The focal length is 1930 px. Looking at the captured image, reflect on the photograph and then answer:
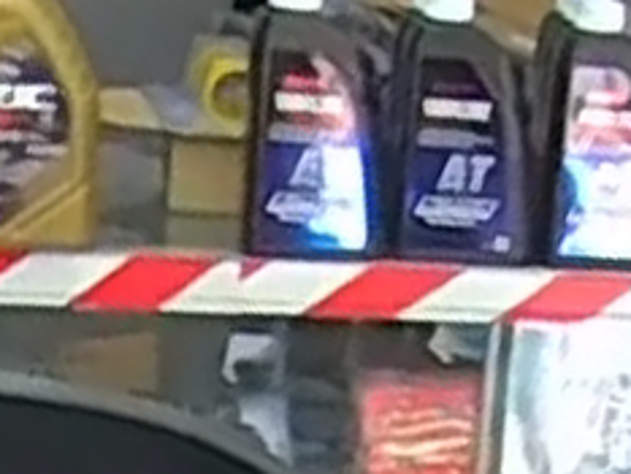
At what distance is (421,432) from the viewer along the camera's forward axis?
5.382ft

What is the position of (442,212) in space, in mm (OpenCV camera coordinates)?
(105, -20, 1601)

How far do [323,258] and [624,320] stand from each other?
261mm

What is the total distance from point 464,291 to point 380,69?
19.7 cm

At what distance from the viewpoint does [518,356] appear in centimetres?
164.2

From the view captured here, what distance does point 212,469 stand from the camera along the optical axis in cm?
49.9

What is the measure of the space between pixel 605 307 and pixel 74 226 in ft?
1.461

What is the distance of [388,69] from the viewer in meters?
1.616

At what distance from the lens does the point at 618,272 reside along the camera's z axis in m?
1.626

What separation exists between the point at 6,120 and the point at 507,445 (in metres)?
0.499

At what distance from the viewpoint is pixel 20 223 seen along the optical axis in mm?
1590

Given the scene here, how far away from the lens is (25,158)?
1.546 metres

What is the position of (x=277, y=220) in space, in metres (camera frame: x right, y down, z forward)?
(-0.031, -0.013, 1.607)

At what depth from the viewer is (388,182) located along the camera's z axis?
158.7 cm

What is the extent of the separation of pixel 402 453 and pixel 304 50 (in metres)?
0.350

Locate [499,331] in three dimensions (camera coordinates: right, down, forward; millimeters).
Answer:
(156, 80, 1638)

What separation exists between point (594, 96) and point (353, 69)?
0.196 meters

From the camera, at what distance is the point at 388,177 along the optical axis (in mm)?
1587
